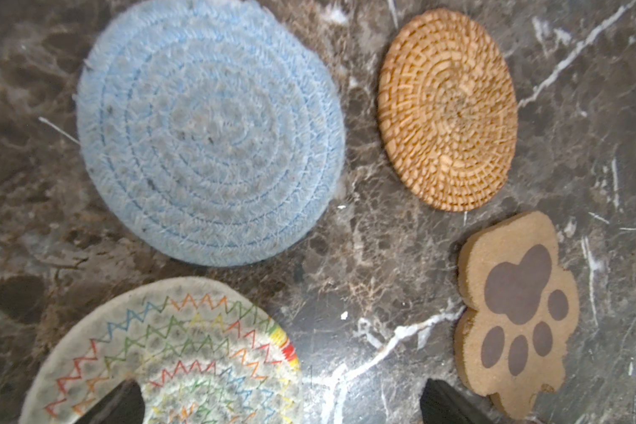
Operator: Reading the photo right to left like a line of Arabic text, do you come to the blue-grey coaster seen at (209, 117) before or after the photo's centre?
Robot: after
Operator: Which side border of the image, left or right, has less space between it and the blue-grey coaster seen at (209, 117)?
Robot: left
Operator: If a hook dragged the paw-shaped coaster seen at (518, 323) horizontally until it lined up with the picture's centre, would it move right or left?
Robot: left
